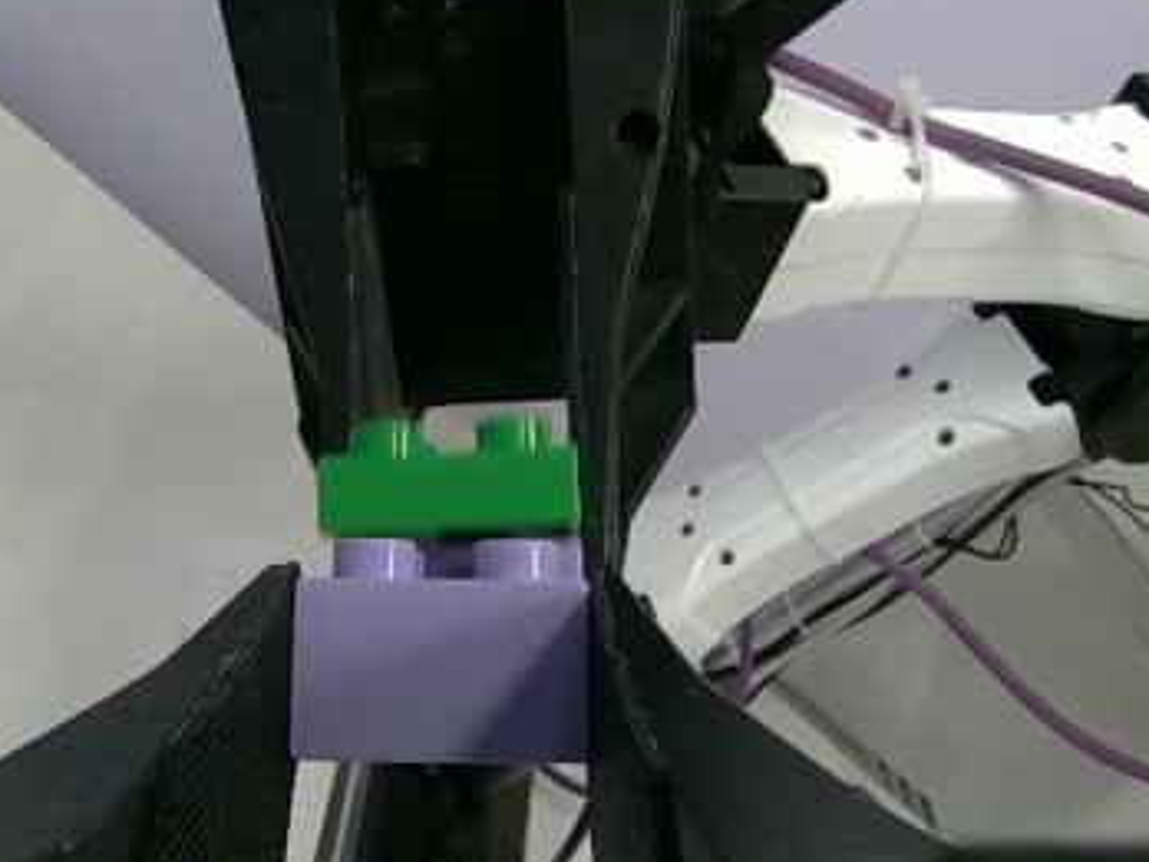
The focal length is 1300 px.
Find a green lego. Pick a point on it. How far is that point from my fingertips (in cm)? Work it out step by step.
Where the fingertips would meet: pixel (442, 595), depth ~ 14.9 cm
Green lego: pixel (401, 483), depth ~ 15.1 cm
Forward = object depth - fingertip depth = 15.1 - 14.9 = 0.2 cm
Right of the fingertips ~ -0.5 cm
Down from the fingertips ~ -1.3 cm
Total distance = sqrt(forward**2 + right**2 + down**2) = sqrt(0.2**2 + (-0.5)**2 + (-1.3)**2) = 1.4 cm
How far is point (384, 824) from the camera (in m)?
0.57
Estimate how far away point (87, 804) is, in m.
0.08
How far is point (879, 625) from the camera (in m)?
1.04
